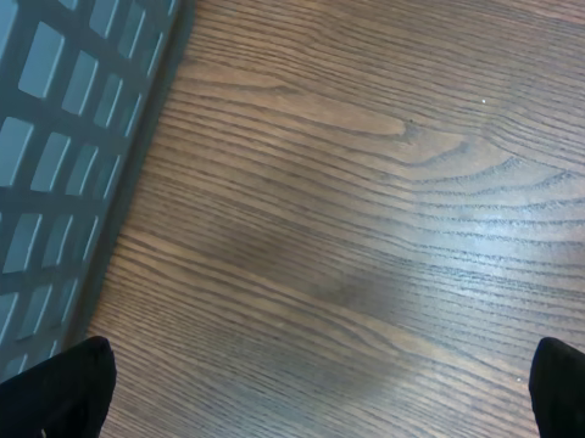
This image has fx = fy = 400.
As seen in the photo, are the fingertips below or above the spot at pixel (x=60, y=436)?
above
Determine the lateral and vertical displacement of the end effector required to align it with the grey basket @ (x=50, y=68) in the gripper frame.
left 10.2 centimetres, then up 5.8 centimetres
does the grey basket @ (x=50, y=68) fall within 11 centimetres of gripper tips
no
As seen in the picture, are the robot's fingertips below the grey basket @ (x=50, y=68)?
yes
